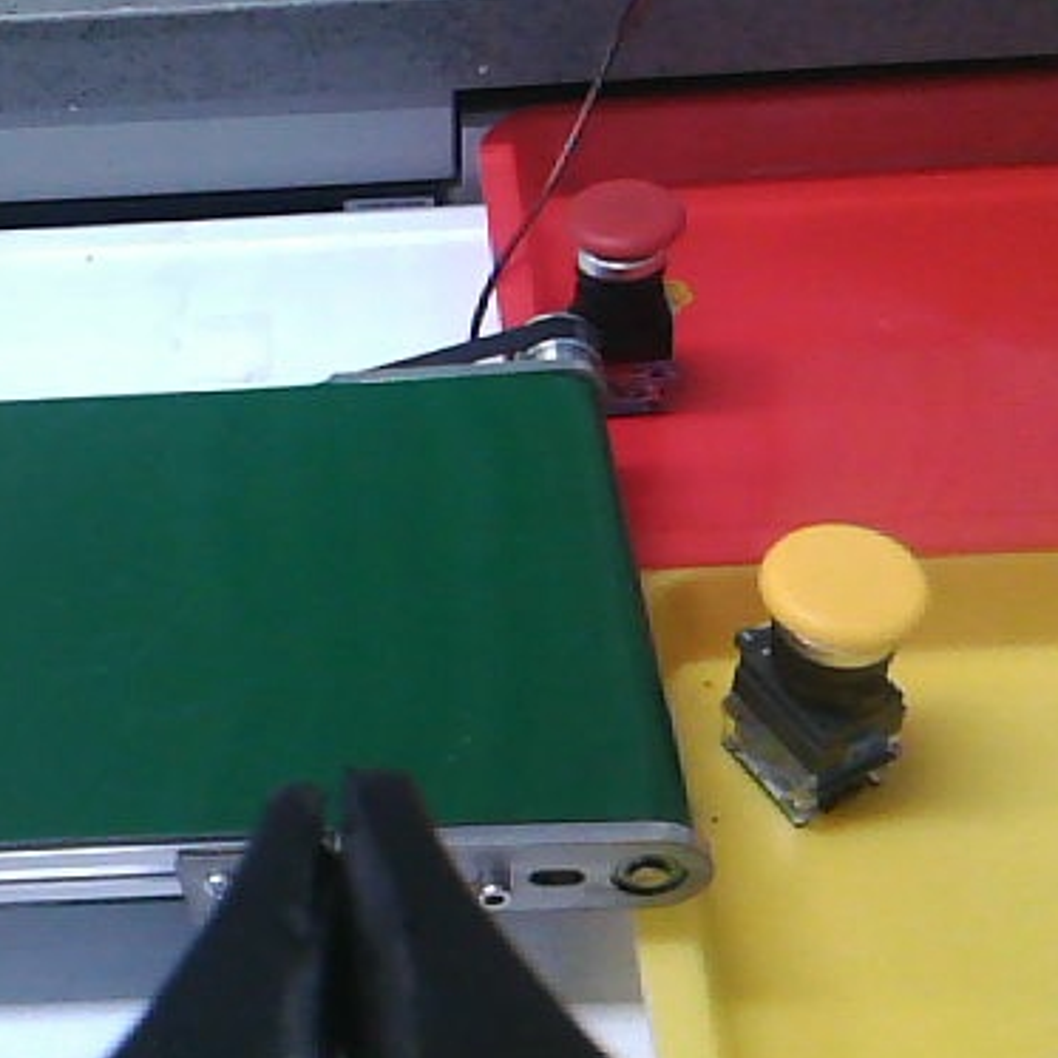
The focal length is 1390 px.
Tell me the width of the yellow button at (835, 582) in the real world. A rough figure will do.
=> That'd be about 35 mm.
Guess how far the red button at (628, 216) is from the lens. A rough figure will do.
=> Close to 439 mm.
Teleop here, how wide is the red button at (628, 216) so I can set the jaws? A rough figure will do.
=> I'd say 36 mm.
